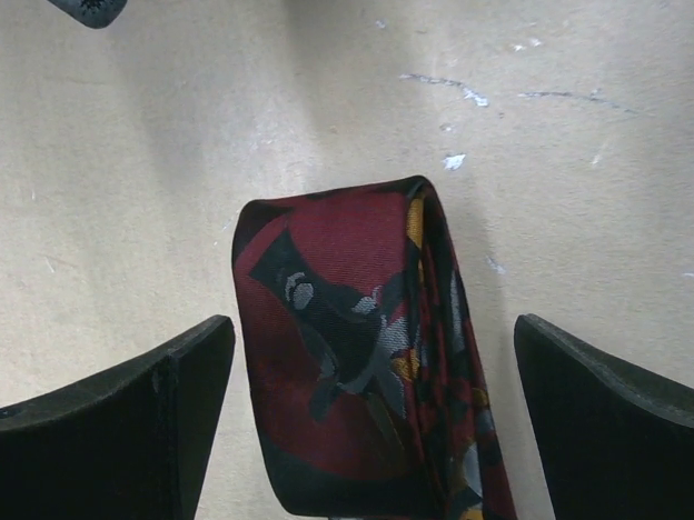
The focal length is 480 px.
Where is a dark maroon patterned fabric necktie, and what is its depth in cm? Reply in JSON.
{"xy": [384, 461], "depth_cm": 11.8}
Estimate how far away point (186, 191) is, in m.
0.180
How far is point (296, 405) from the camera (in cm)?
12.4
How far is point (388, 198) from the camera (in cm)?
12.2
